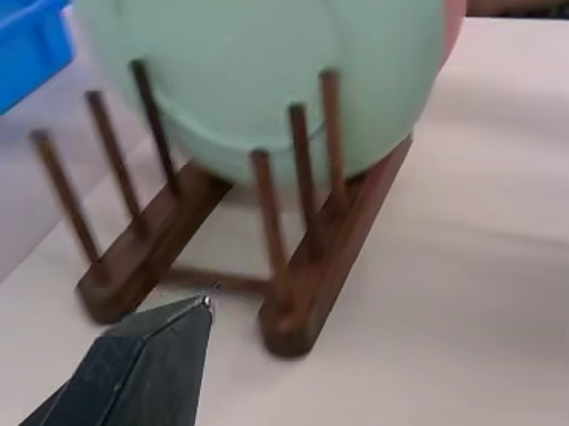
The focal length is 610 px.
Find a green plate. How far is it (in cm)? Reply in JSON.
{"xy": [236, 9], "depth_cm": 27.3}
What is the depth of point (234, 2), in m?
0.27
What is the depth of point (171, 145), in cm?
34.1
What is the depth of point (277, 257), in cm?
26.6
